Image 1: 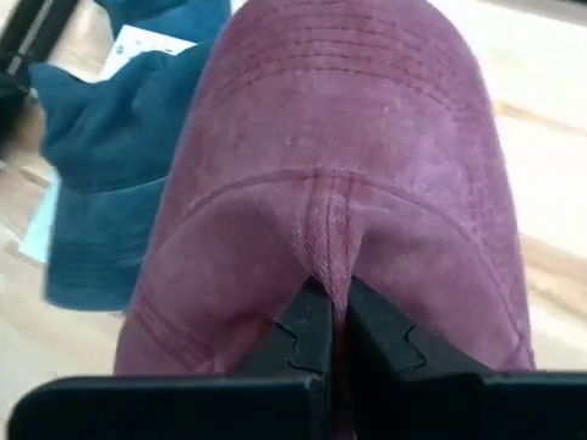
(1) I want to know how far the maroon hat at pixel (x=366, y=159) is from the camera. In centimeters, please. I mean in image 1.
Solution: 10.6 centimetres
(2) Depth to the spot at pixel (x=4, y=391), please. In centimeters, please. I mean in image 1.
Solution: 46.7 centimetres
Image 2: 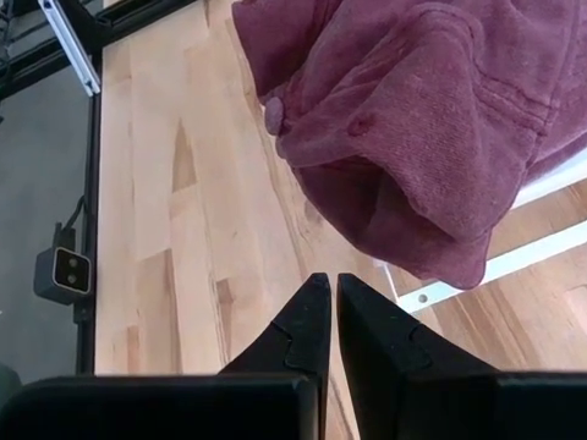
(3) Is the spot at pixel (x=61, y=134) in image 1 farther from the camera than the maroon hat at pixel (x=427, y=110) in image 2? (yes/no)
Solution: Yes
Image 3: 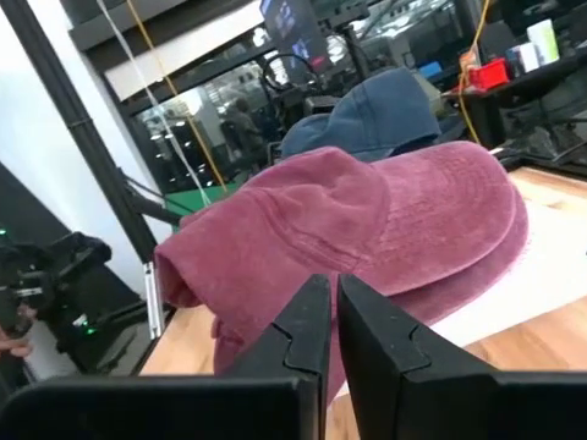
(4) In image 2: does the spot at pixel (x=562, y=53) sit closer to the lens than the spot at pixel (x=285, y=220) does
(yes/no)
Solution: Yes
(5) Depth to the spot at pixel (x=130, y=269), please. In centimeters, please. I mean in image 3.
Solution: 345.2 centimetres
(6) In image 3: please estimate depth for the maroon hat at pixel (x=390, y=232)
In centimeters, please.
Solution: 20.4 centimetres
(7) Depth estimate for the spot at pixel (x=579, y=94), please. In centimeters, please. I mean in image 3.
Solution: 351.7 centimetres
